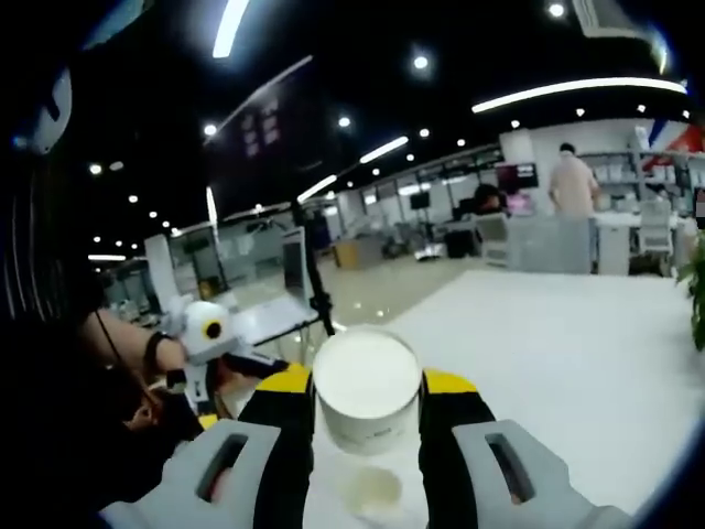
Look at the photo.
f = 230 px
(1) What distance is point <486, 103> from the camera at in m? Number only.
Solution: 2.46
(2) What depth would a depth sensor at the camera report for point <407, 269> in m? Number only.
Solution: 4.69
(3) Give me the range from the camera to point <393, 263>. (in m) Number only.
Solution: 5.36
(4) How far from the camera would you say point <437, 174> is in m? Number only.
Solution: 5.14
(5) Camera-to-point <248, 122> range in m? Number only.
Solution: 0.56
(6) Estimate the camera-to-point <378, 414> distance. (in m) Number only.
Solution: 0.08
